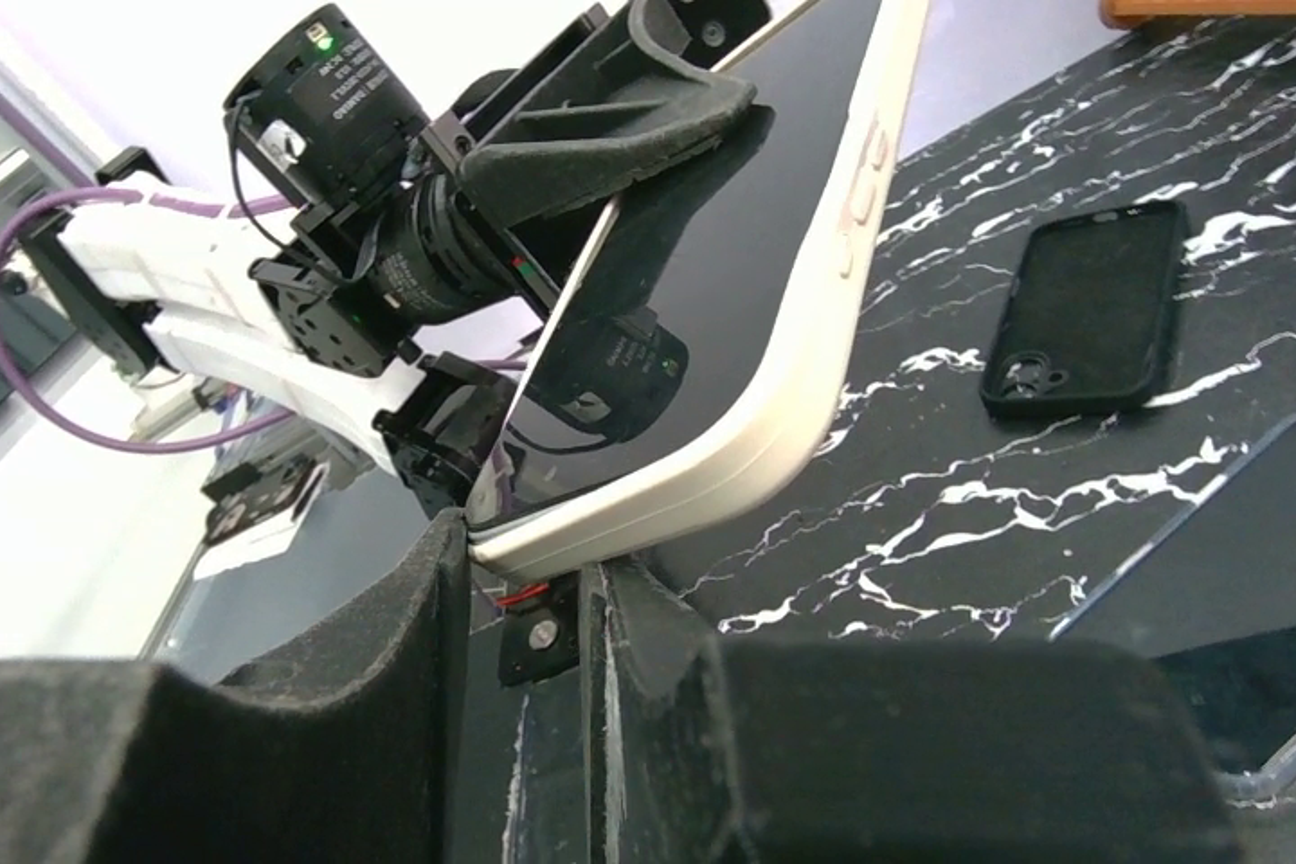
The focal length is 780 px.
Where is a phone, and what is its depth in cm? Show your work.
Position in the image: (1086, 328)
Edge pixels: (1008, 298), (1172, 322)
Size in the image = √((1172 − 1008)² + (322 − 298)²) = 166 px
Physical size ≈ 8.5 cm
Distance = focal length × physical size / size in the image = 780 × 8.5 / 166 = 39.9 cm
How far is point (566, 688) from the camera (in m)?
0.433
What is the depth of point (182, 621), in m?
0.809
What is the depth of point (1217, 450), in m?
0.315
